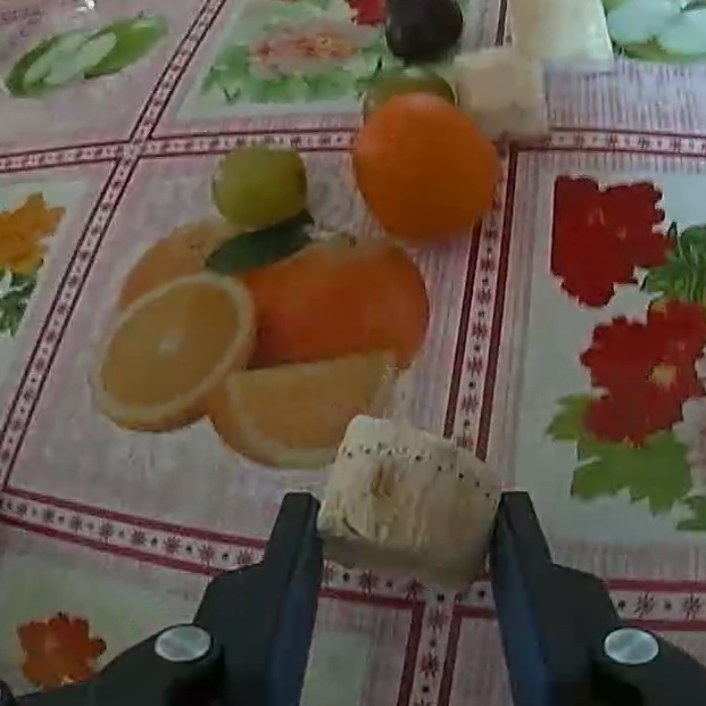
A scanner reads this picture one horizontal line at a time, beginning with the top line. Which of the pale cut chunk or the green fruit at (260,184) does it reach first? the green fruit
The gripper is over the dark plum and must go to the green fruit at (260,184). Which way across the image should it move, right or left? left
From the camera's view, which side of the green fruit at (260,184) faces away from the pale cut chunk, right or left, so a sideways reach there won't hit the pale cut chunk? left
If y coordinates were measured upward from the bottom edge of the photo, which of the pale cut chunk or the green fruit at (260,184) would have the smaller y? the pale cut chunk
